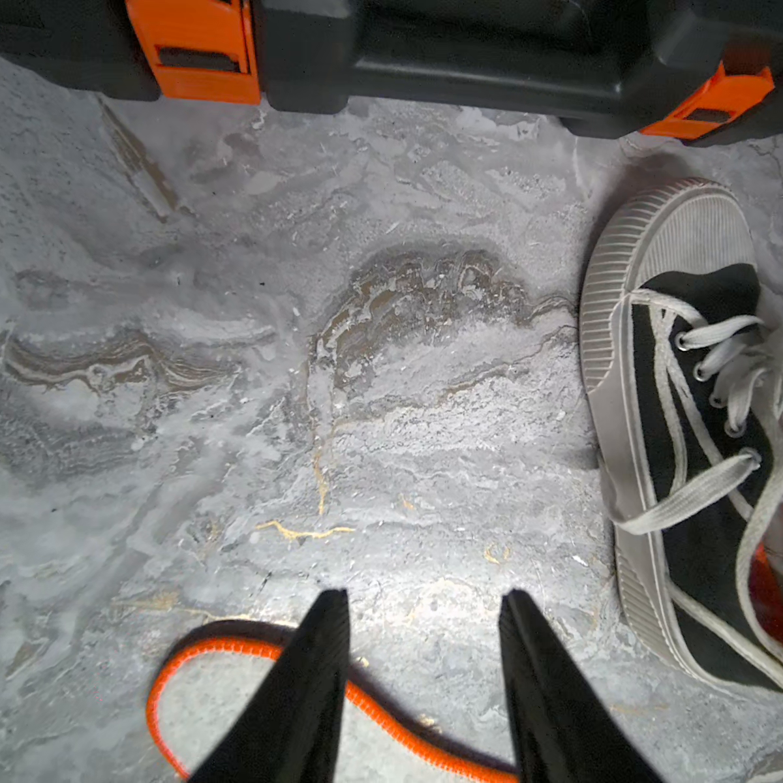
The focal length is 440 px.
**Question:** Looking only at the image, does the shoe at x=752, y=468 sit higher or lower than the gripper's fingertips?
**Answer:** higher

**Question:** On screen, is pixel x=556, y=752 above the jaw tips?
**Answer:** no

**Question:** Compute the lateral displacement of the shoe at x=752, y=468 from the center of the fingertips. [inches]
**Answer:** right 5.2 in

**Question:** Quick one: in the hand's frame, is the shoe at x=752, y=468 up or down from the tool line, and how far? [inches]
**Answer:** down 1.0 in

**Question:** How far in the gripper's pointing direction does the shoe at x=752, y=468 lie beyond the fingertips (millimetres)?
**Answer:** 80 mm

